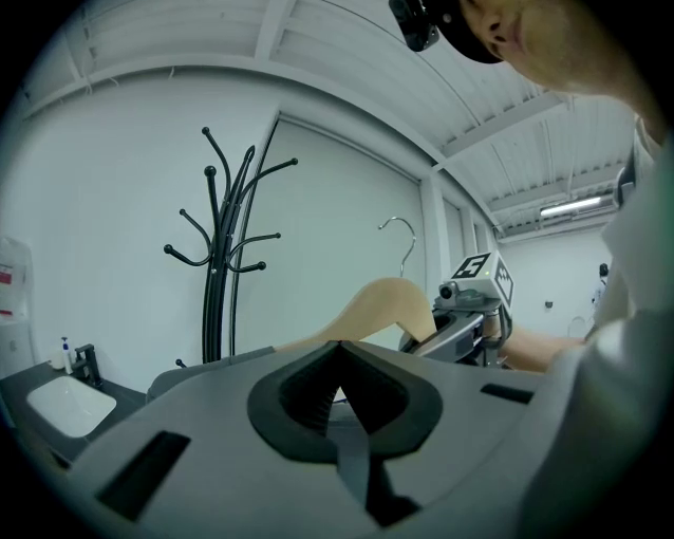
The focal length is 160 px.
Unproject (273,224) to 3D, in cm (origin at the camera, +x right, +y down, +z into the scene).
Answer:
(-36.0, -25.3, 84.5)

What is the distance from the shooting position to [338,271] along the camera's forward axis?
99.2 cm

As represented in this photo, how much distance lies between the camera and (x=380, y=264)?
1165 millimetres

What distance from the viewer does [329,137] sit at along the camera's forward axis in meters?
1.095

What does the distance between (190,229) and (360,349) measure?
814 mm

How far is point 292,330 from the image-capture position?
82.4 cm

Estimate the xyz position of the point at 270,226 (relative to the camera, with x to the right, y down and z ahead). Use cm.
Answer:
(-36.9, -23.9, 83.8)

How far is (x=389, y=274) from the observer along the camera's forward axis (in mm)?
1194

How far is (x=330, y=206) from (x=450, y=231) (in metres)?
1.717

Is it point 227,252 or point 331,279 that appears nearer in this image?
point 227,252

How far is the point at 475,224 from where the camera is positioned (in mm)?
2324

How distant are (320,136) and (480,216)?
2794 mm

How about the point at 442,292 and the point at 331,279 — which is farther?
the point at 331,279

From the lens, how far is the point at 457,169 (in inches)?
56.33

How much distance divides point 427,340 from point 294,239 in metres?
0.854

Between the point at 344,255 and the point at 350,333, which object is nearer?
the point at 350,333

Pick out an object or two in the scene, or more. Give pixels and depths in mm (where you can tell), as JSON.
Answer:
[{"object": "hanger", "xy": [374, 311]}, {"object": "rack", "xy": [219, 275], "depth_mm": 352}]

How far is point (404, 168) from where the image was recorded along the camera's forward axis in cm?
143.5
